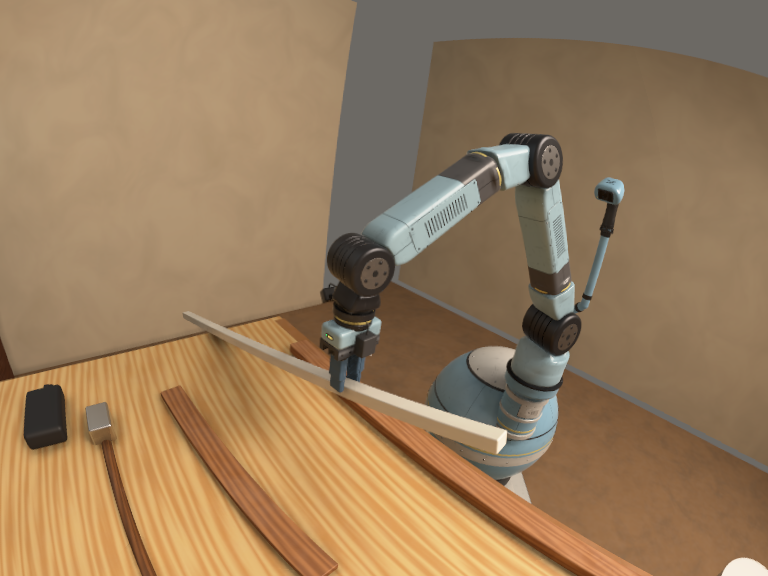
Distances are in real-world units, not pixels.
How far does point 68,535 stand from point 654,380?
3214 mm

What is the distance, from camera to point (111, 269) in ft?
6.097

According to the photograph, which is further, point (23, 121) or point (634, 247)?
point (634, 247)

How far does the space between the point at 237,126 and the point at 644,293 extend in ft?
10.104

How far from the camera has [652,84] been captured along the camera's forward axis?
182.4 centimetres

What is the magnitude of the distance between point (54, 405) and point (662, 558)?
2.380m

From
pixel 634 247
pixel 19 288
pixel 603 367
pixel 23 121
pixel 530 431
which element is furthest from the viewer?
pixel 603 367

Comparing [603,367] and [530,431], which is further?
[603,367]

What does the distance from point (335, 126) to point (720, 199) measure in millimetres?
2890

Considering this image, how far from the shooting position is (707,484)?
4.658ft

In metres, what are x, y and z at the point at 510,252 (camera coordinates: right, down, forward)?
(1.084, -0.304, 2.999)

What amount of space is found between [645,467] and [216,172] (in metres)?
3.305

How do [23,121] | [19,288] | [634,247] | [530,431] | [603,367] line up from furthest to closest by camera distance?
1. [603,367]
2. [634,247]
3. [19,288]
4. [23,121]
5. [530,431]

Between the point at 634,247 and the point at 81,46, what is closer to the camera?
the point at 81,46

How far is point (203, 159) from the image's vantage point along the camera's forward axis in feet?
6.742

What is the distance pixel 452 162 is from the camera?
3.255 meters

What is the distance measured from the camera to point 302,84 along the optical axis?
230.9 cm

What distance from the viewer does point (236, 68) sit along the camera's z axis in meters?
1.941

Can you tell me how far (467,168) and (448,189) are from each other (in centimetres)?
6.8

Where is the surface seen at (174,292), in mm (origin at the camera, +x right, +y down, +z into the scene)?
(-1440, 31, 2233)

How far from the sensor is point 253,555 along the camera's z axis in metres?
0.473

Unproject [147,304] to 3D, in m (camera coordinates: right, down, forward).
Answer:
(-1.596, 0.111, 2.112)

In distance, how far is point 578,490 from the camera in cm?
151.5
